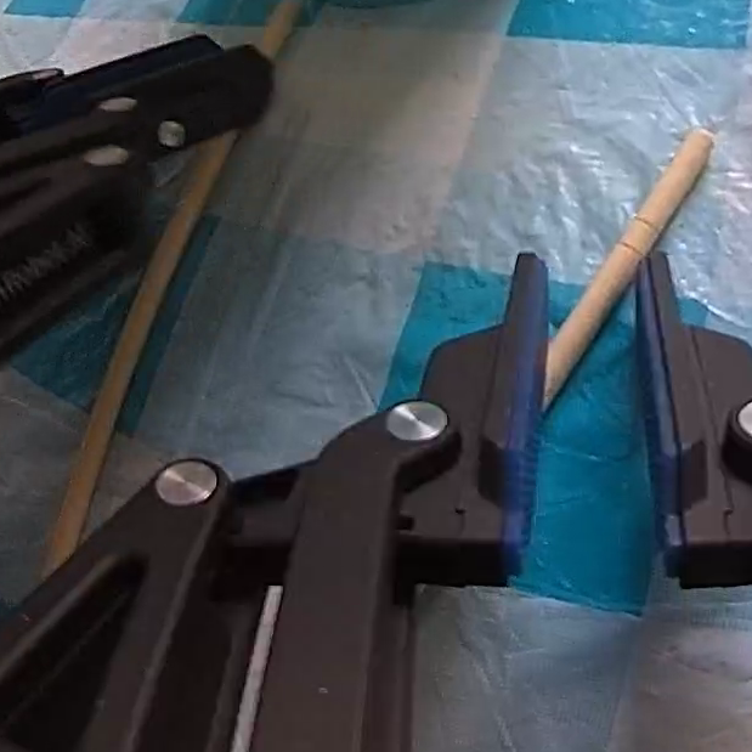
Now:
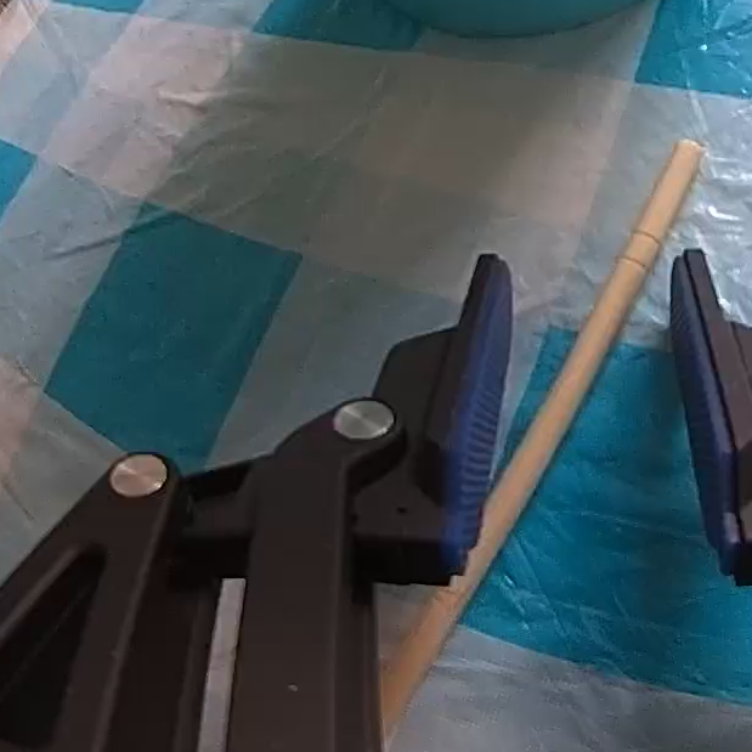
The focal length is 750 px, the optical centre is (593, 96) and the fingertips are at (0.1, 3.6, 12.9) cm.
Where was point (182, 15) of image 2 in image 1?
[117, 13]
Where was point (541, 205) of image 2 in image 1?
[421, 152]
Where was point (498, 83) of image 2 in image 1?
[387, 46]
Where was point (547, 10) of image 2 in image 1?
out of view
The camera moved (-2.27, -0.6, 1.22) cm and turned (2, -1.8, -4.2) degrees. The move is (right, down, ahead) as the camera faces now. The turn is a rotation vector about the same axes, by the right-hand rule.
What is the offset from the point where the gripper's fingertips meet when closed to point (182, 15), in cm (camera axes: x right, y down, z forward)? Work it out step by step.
In image 1: (117, 13)
Lens distortion: too large to triangulate
Depth by eye ≈ 20.5 cm
Right of the camera ≈ -12.6 cm
Down from the camera ≈ -2.5 cm
Offset = (right, down, depth) - fingertips = (-12.6, -2.5, 20.5) - (0.1, 3.6, 12.9) = (-12.7, -6.1, 7.6) cm
Between the fingers? no
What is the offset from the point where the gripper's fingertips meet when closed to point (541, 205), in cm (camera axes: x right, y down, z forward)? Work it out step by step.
In image 1: (421, 152)
Lens distortion: small
With the camera's turn undone = (421, 152) rotated by (-2, 1.8, 4.2) degrees = (441, 166)
Disparity in x = 441 - 541 = -100 px
Pixels from centre = 441 - 593 = -152 px
Depth = (focal length · move right - pixels from centre · move ahead) / disparity = (750 · (-2.27) - (-152) · 1.22) / (-100) = (-1702.5 - (-185.44)) / (-100) = -1517.06 / (-100) = 15.2 cm
Right of the camera = (x - centre x) · depth / focal length = (541 - 593) · 15.2 / 750 = -1.1 cm
Down from the camera = (y - centre y) · depth / focal length = (205 - 96) · 15.2 / 750 = 2.2 cm
Offset = (right, down, depth) - fingertips = (-1.1, 2.2, 15.2) - (0.1, 3.6, 12.9) = (-1.2, -1.4, 2.3) cm
Between the fingers? no
